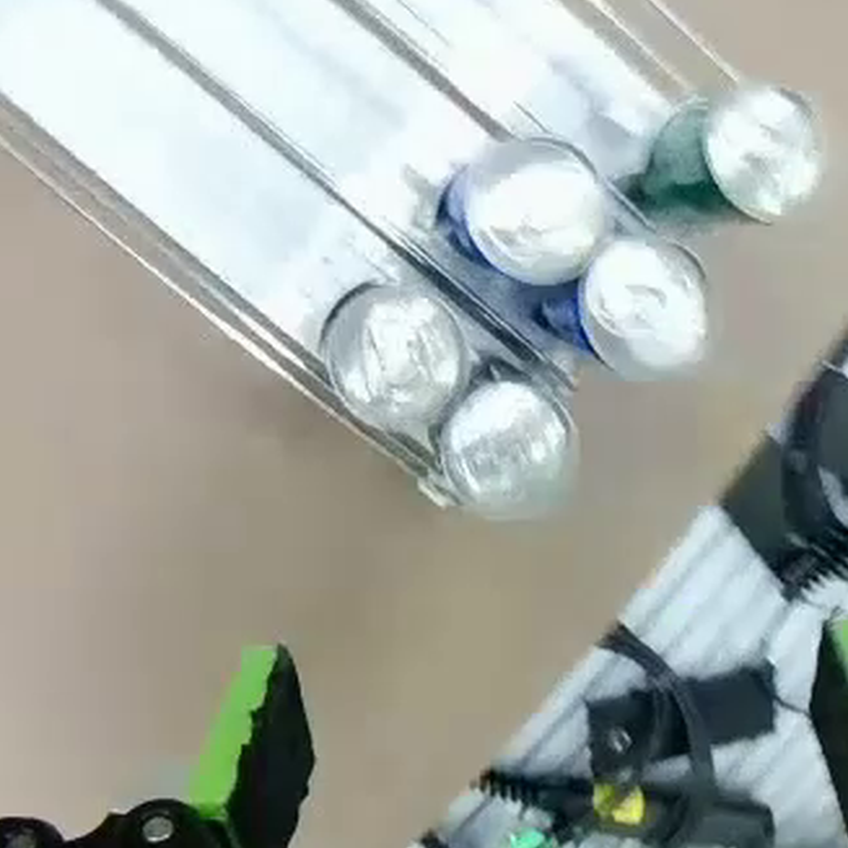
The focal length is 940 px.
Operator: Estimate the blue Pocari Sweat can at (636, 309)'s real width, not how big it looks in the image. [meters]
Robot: Roughly 0.054 m.
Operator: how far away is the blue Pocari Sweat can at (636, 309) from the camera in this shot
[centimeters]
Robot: Roughly 33.4 cm.
